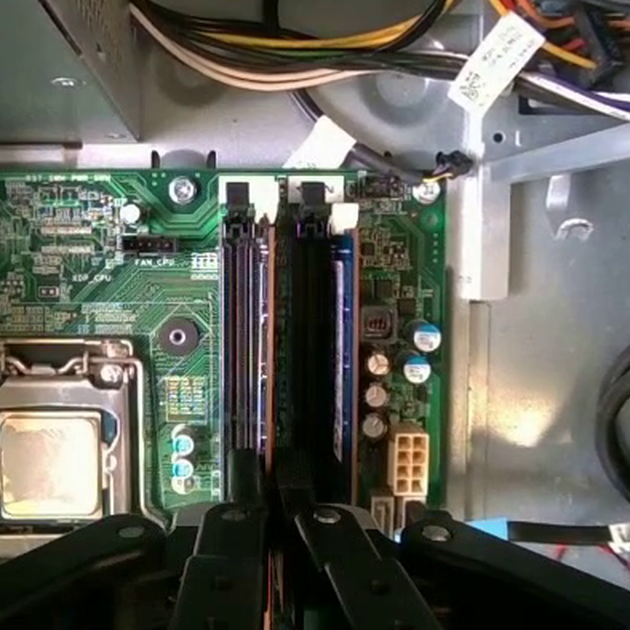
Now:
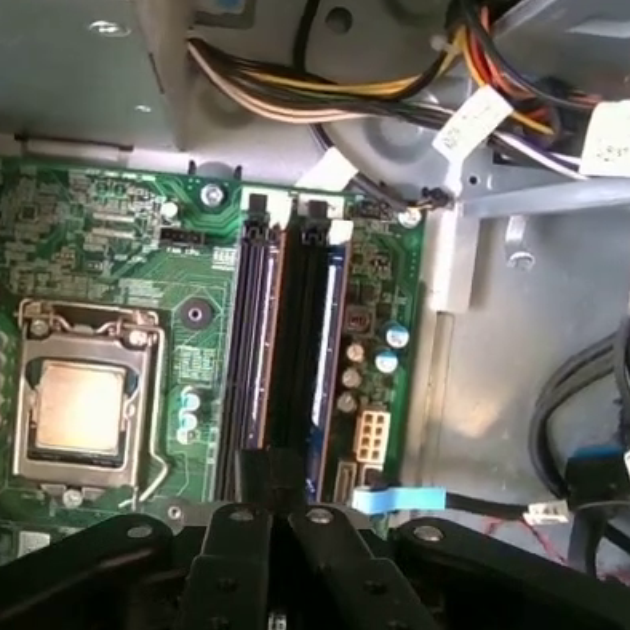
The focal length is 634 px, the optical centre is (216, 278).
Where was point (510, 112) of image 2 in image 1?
[542, 44]
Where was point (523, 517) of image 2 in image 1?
[608, 544]
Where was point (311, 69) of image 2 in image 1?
[286, 24]
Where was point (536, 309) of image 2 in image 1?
[587, 284]
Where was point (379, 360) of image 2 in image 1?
[408, 369]
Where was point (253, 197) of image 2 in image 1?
[231, 187]
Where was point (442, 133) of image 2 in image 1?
[457, 81]
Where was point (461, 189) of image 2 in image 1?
[484, 150]
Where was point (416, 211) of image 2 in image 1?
[433, 183]
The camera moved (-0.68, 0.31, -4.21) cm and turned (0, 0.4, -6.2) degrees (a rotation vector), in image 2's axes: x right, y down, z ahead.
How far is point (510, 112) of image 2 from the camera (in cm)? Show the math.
In image 1: (542, 44)
Lens distortion: small
With the camera's turn undone = (542, 44) rotated by (0, -0.4, 6.2) degrees = (560, 81)
Shift in x = 560 − 510 = 50 px
Pixels from centre = 560 − 216 = 344 px
Depth = (focal length × move right − pixels from centre × move ahead) / shift = (634 × (-0.68) − 344 × (-4.21)) / 50 = (-431.12 − (-1448.24)) / 50 = 1017.12 / 50 = 20.3 cm
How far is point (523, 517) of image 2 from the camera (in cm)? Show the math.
In image 1: (608, 544)
Lens distortion: small
With the camera's turn undone = (608, 544) rotated by (0, -0.4, 6.2) degrees = (571, 583)
Shift in y = 583 − 517 = 66 px
Pixels from centre = 583 − 278 = 305 px
Depth = (focal length × move down − pixels from centre × move ahead) / shift = (634 × 0.31 − 305 × (-4.21)) / 66 = (196.54 − (-1284.05)) / 66 = 1480.59 / 66 = 22.4 cm
